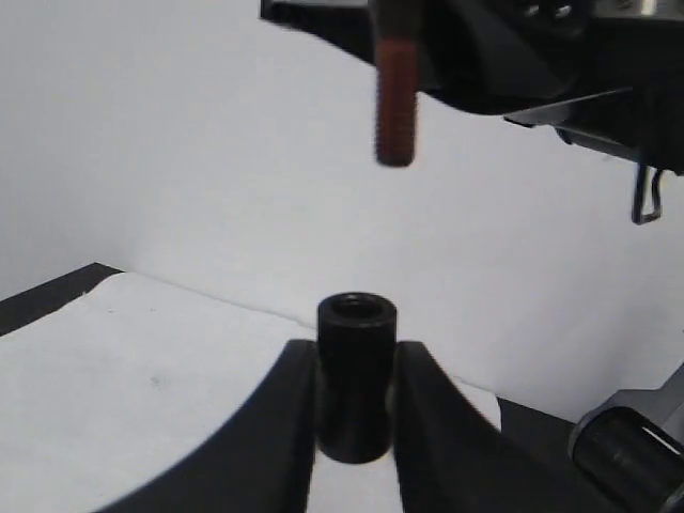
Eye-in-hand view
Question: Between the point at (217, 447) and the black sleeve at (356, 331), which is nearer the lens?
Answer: the point at (217, 447)

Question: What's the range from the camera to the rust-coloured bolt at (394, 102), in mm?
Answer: 122 mm

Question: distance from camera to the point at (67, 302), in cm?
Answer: 69.6 cm

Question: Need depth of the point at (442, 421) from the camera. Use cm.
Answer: 8.3 cm

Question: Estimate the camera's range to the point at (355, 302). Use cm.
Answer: 12.3 cm

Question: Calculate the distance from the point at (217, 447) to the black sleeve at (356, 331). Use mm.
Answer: 41 mm

